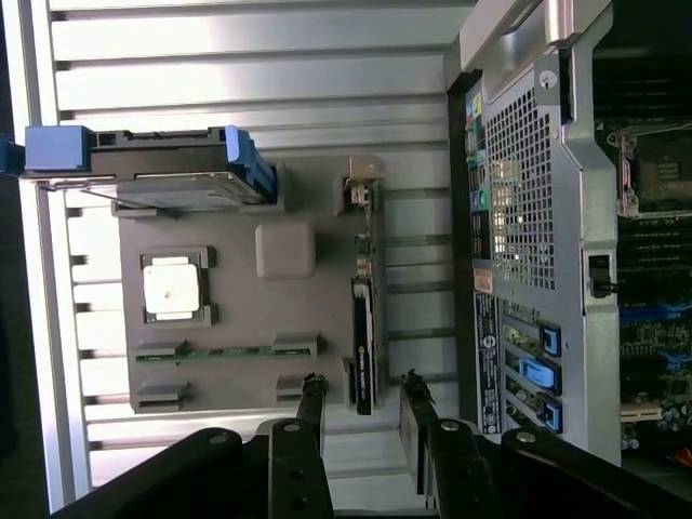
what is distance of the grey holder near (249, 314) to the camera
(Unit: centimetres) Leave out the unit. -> 35.4
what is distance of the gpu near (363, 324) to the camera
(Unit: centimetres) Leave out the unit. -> 28.1
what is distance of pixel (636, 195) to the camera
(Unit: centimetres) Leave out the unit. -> 34.4
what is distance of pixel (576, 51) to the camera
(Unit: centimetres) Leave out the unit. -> 20.5
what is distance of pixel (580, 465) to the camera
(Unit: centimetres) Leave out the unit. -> 8.7
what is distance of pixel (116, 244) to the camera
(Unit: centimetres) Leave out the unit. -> 35.4
